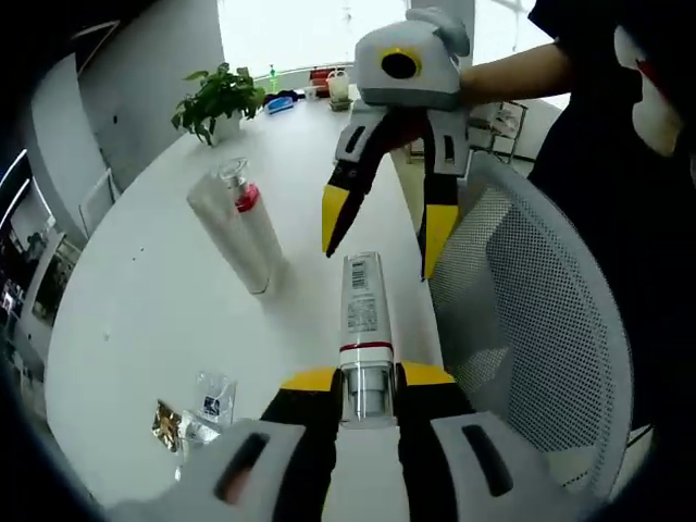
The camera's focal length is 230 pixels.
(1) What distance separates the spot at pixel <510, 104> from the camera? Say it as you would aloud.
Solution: one thousand five hundred forty-nine millimetres
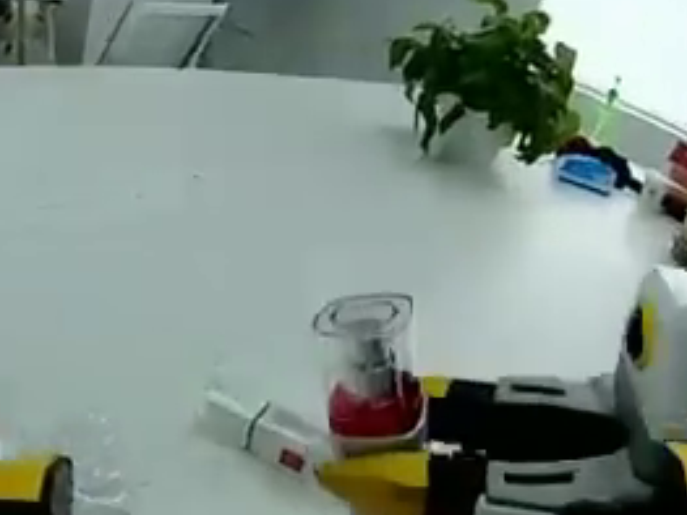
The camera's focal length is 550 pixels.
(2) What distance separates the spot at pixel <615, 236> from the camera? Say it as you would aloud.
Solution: nine hundred thirty-three millimetres
